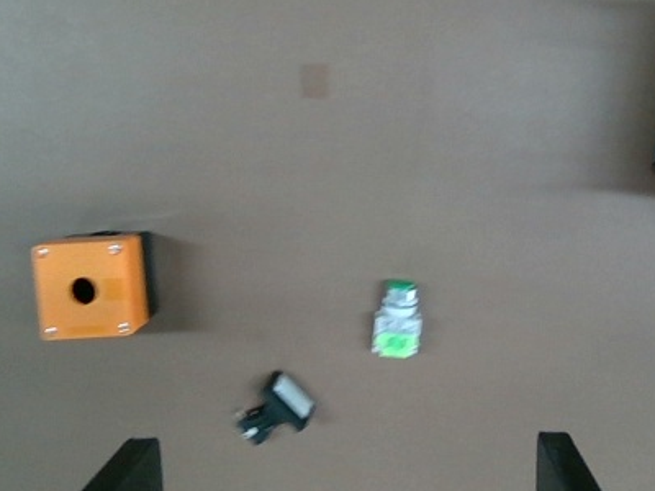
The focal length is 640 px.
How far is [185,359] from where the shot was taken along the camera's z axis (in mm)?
593

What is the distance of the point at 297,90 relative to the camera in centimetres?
54.8

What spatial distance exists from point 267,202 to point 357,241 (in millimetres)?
86

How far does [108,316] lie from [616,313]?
44.1 centimetres

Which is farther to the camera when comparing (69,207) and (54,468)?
(54,468)

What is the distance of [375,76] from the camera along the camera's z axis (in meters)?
0.54

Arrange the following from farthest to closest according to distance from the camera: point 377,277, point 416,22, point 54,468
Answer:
point 54,468, point 377,277, point 416,22

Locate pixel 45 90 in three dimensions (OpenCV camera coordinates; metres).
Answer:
(-0.240, -0.133, 0.560)

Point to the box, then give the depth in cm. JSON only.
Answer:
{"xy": [92, 288], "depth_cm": 52.9}

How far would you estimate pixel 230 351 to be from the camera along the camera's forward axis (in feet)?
1.94

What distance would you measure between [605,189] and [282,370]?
336mm

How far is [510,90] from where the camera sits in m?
0.54

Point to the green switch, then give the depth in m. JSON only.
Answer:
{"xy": [398, 319], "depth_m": 0.550}

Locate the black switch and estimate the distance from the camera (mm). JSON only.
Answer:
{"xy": [275, 406], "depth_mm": 562}

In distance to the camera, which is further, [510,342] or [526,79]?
[510,342]

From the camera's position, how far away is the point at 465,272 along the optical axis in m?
0.57

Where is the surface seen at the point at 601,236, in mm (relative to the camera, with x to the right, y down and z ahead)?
(250, -8, 556)

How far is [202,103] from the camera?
21.83 inches

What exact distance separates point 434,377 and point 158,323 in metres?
0.26

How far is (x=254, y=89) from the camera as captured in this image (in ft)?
1.80
